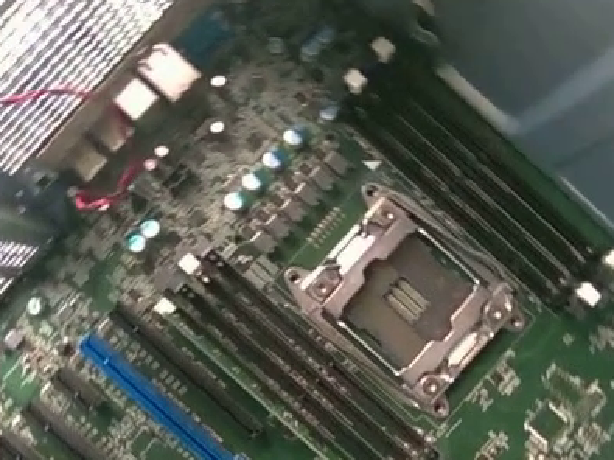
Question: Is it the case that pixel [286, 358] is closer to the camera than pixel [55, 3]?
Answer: No

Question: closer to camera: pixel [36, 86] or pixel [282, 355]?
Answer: Pixel [36, 86]

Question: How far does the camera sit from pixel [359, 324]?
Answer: 0.291 m

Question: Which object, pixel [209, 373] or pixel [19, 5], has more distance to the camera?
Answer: Pixel [209, 373]

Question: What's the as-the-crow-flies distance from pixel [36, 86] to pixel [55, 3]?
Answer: 0.036 m

